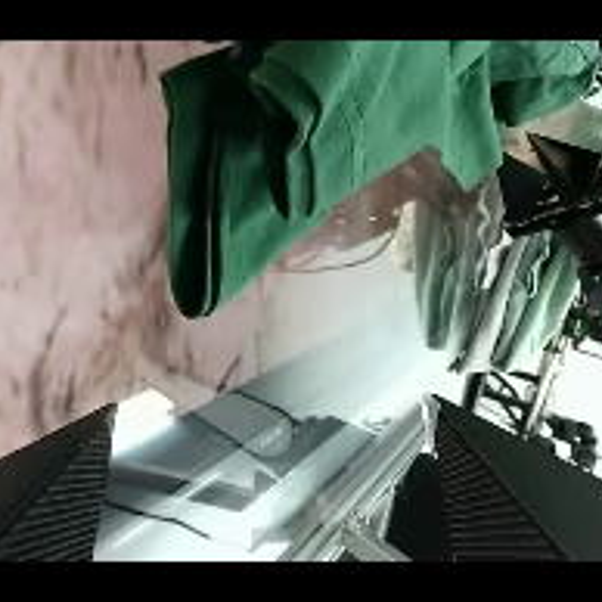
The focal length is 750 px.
Depth of the surface at (476, 383) from the viewer? [m]
About 1.187m from the camera.
How far back from the lens is the surface at (218, 169)? [m]
0.265m.
What is the Euclidean distance between the surface at (488, 296) and the surface at (265, 401)? [m]
Somewhere around 0.554m.
Which sits closer to the camera, the surface at (265, 401) or the surface at (200, 287), in this frame?
Closer: the surface at (200, 287)
Measure the surface at (218, 169) to the surface at (200, 287), straight line. [m]
Roughly 0.045m in a straight line.
